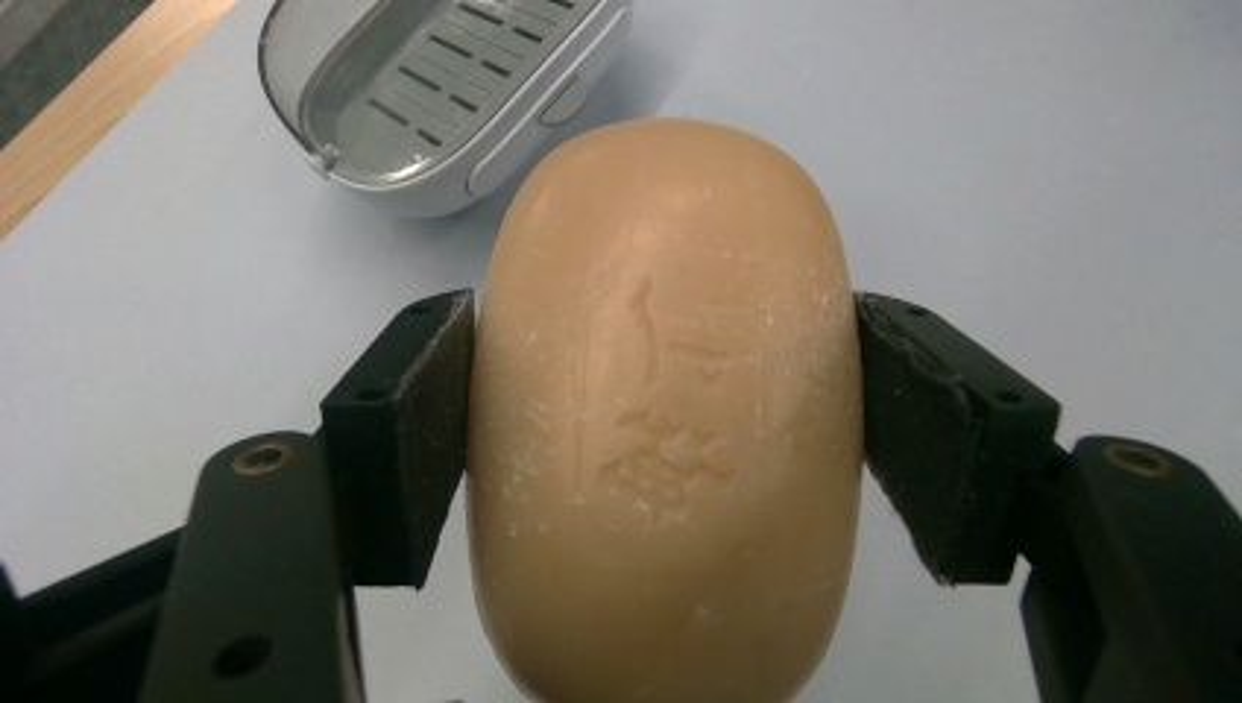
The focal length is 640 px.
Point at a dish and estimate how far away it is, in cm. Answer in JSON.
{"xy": [440, 80], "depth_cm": 21.9}
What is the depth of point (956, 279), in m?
0.219
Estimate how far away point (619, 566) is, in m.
0.079
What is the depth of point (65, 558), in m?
0.226
